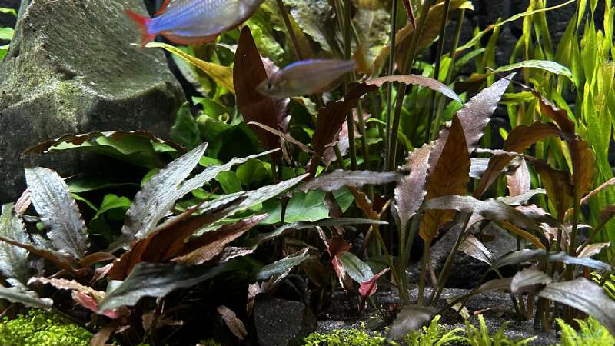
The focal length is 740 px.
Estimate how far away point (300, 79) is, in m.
0.414
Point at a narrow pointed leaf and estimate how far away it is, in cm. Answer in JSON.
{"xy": [348, 180], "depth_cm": 51.5}
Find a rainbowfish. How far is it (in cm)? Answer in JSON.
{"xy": [304, 78], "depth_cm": 41.5}
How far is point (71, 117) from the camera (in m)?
0.683
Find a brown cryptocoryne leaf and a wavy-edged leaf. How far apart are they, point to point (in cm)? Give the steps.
Brown cryptocoryne leaf: at (253, 98), depth ≈ 62.5 cm
Wavy-edged leaf: at (111, 146), depth ≈ 66.2 cm
Difference in the image plane ≈ 13.5 cm
Depth difference = 66.2 - 62.5 = 3.7 cm
Distance = √(difference in the image plane² + depth difference²) = √(13.5² + 3.7²) = 14.0 cm
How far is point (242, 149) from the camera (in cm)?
74.4
